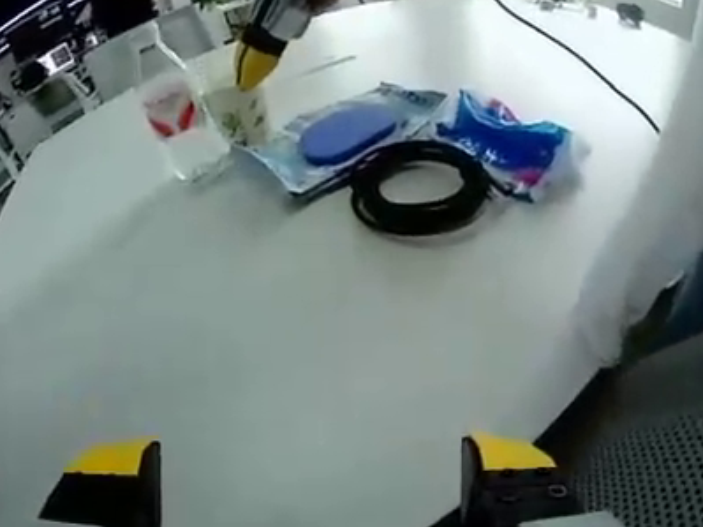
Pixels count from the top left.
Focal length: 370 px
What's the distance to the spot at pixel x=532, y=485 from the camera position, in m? about 0.076 m
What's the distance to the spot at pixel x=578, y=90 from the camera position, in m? about 0.417 m
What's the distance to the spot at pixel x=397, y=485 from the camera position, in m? about 0.150 m
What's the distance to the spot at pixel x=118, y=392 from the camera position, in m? about 0.200 m
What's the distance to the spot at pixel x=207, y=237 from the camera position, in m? about 0.294 m
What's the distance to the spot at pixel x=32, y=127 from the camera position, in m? about 2.637 m
